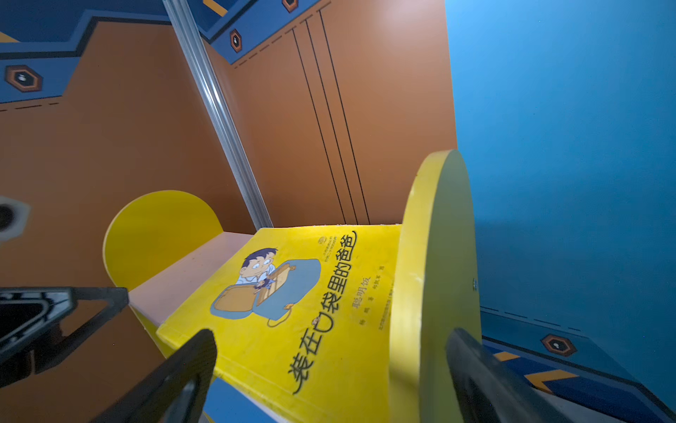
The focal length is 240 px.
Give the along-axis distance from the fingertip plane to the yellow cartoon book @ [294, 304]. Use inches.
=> Around 2.5 inches forward.
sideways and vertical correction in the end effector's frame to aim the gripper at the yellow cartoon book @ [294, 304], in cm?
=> Go 2.5 centimetres to the left and 5.3 centimetres down.
